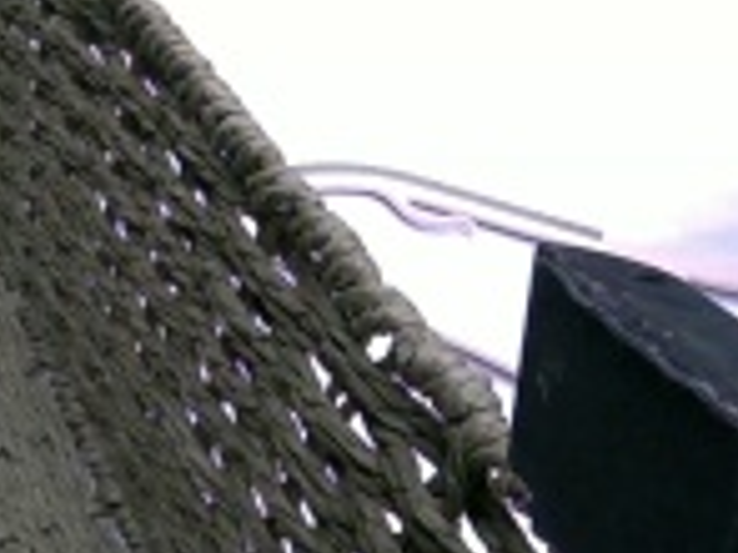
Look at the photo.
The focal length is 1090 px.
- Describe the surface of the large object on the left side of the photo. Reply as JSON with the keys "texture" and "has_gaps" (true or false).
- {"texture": "woven", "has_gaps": true}
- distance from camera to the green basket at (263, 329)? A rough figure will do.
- approximately 7 in
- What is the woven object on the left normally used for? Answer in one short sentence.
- It looks like a basket, which is normally used for holding or storing things.
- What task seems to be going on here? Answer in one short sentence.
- The camera is up close to a woven, basket-like object, perhaps to reach it or put something in it, but the exact task isn't clear.
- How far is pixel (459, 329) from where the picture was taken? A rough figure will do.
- approximately 14 in
